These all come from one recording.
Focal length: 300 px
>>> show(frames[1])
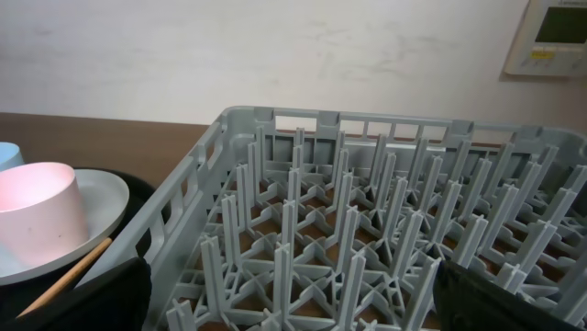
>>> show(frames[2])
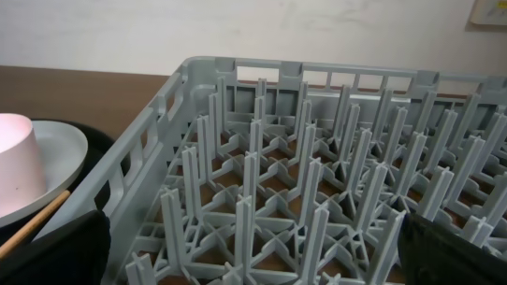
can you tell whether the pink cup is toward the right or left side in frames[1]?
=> left
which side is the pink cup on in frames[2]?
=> left
